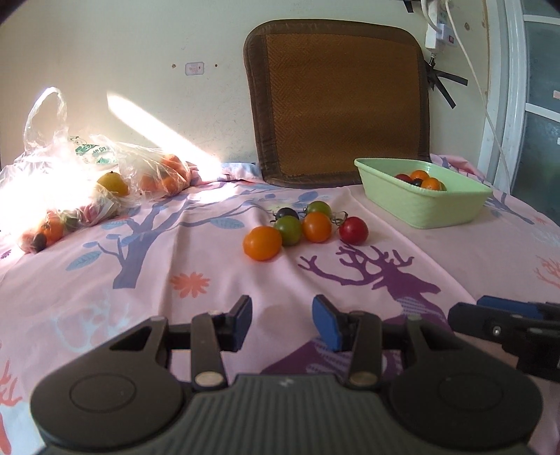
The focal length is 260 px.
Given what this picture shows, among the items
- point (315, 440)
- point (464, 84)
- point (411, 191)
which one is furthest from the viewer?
point (464, 84)

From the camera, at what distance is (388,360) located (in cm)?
13.4

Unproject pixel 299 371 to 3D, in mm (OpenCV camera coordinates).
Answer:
(8, 75, 136)

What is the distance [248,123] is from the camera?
1.470 feet

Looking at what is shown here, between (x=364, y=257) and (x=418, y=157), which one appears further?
(x=418, y=157)

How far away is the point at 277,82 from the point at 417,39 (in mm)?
351

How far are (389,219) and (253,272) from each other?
19.1 cm

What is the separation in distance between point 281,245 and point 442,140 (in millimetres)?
567

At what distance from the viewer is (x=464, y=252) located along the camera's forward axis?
243mm

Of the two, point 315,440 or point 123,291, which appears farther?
point 123,291

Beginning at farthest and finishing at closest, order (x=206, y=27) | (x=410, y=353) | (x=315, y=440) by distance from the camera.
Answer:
(x=206, y=27), (x=410, y=353), (x=315, y=440)

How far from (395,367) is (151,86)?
526 millimetres

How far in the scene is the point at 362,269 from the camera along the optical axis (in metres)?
0.22

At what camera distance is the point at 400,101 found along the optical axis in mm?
454

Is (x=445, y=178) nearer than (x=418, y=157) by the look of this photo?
Yes

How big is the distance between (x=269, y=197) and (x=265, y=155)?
0.473ft

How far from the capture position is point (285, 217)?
0.25 metres

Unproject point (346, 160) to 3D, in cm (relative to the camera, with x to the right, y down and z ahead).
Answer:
(12.0, -16.0, 49.6)

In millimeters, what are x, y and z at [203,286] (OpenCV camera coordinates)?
(-66, 36, 199)

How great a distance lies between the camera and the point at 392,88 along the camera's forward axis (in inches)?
17.24

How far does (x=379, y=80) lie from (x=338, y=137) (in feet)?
0.51

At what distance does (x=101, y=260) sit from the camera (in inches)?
8.68

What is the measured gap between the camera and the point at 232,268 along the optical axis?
0.716 ft
